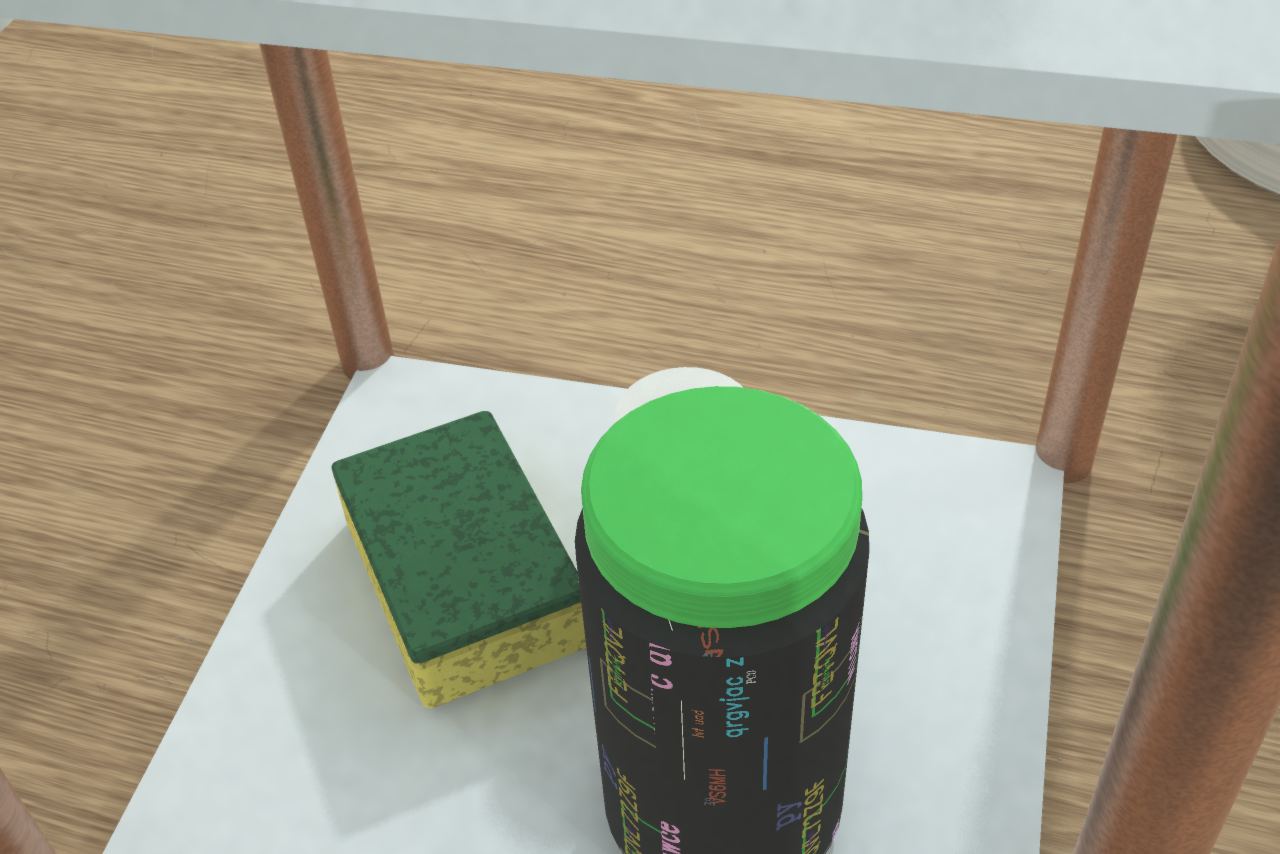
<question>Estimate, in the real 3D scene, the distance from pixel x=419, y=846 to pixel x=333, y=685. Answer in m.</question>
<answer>0.065 m.</answer>
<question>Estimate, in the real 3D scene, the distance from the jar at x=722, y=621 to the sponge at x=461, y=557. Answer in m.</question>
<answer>0.162 m.</answer>
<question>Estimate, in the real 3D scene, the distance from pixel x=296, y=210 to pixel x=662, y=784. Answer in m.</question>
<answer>0.369 m.</answer>
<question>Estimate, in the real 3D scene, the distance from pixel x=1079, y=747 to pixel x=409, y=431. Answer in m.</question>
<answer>0.255 m.</answer>
